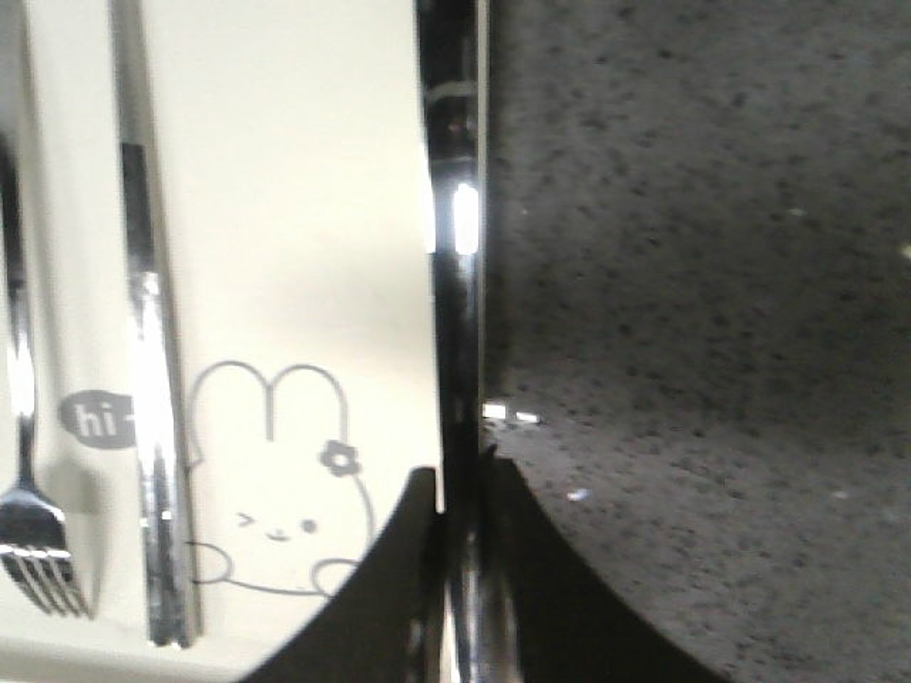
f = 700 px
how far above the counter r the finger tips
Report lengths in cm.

The drop is 8cm.

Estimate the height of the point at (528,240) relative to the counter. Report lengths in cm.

It's 0cm up.

